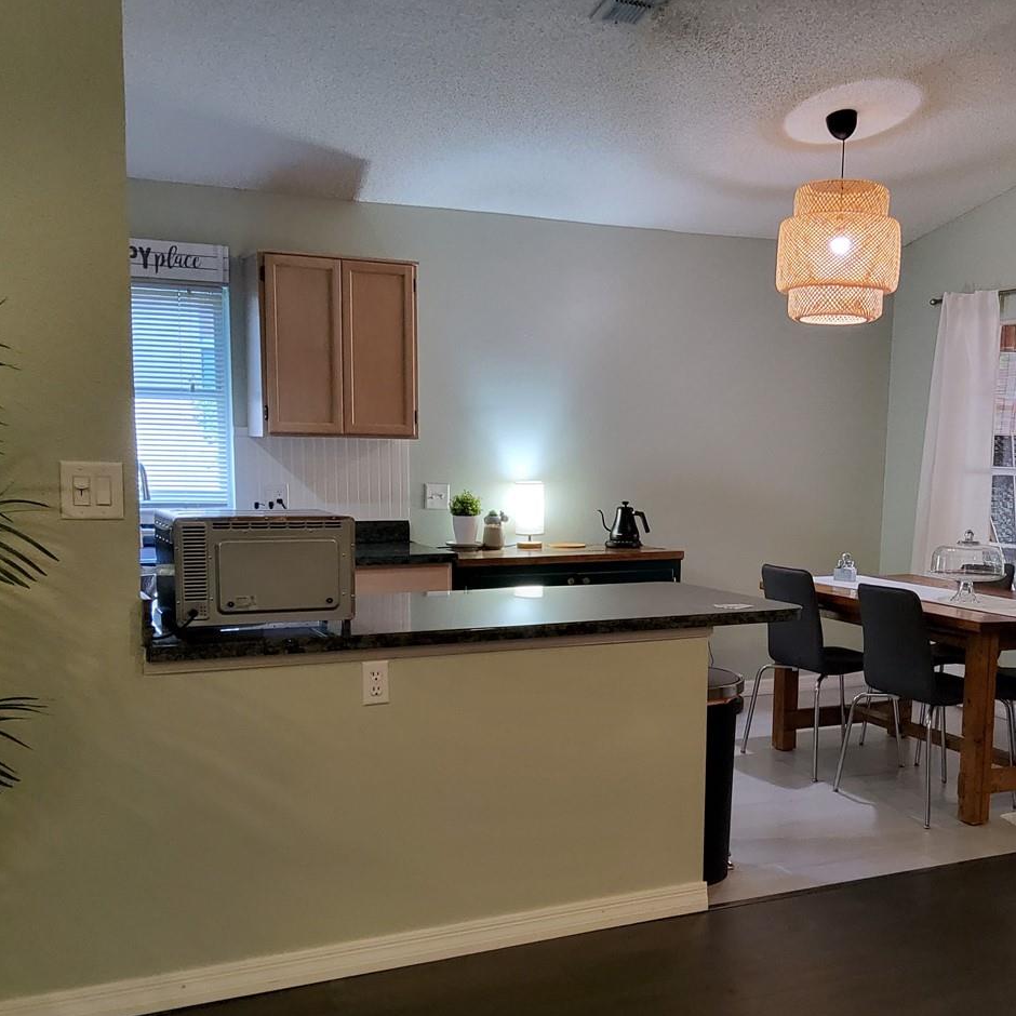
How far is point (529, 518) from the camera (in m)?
6.154
